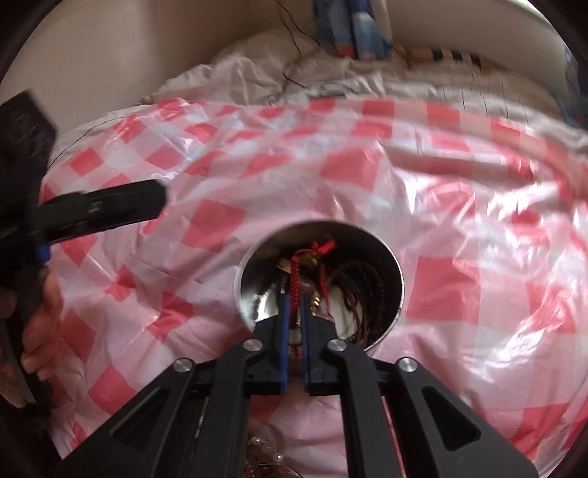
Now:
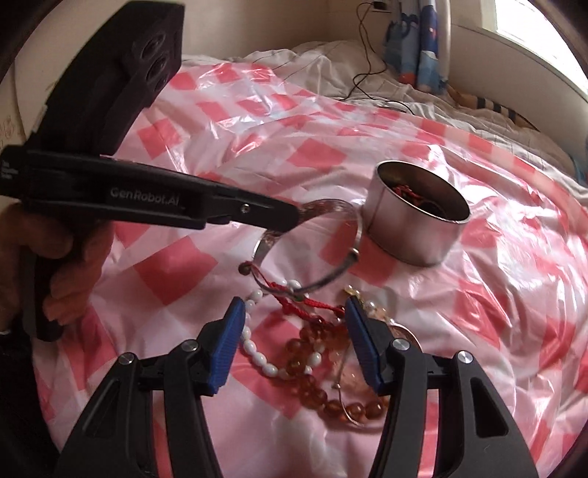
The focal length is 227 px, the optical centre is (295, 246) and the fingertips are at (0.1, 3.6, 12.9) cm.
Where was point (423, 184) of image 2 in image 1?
[342, 239]
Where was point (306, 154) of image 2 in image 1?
[200, 227]
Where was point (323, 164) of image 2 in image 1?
[217, 238]
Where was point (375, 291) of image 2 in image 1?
[261, 429]
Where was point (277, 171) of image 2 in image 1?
[171, 263]
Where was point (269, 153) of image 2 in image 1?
[166, 237]
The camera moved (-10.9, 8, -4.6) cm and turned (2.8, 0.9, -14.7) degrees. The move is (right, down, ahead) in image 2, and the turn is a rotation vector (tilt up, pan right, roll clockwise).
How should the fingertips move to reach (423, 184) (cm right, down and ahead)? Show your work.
In image 1: (342, 239)
Lens distortion: too large to triangulate
Depth by eye ≈ 20.9 cm
Right of the camera ≈ 13.8 cm
Down from the camera ≈ -6.7 cm
Offset = (right, down, depth) − fingertips = (13.8, -6.7, 20.9) − (0.1, 3.6, 12.9) = (13.7, -10.3, 8.0) cm
Would closing now pinch that exact spot? no
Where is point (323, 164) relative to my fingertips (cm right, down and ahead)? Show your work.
In image 1: (217, 238)
Lens distortion: small
With the camera's turn undone = (217, 238) rotated by (-2.8, -0.9, 14.7) degrees = (216, 229)
Shift in x = 216 − 323 = -107 px
Pixels from centre = 216 − 295 = -79 px
Depth = (focal length × move right − pixels from centre × move ahead) ÷ shift = (227 × (-10.9) − (-79) × (-4.6)) ÷ (-107) = (-2474.3 − 363.4) ÷ (-107) = -2837.7 ÷ (-107) = 26.5 cm
Right of the camera ≈ 3.5 cm
Down from the camera ≈ -10.1 cm
Offset = (right, down, depth) − fingertips = (3.5, -10.1, 26.5) − (0.1, 3.6, 12.9) = (3.4, -13.7, 13.6) cm
Would closing now pinch that exact spot? no
